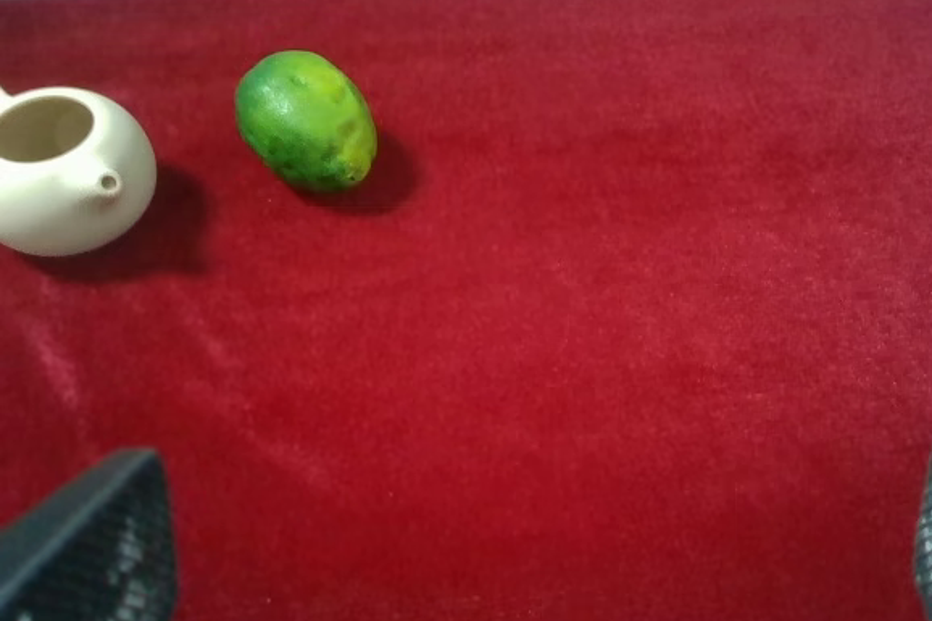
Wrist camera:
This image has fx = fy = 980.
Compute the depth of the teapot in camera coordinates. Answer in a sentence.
From the viewpoint of this photo, the teapot is 17.7 inches away.

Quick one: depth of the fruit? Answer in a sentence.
The camera's distance to the fruit comes out to 19.3 inches.

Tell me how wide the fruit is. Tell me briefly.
The width across the fruit works out to 3.1 inches.

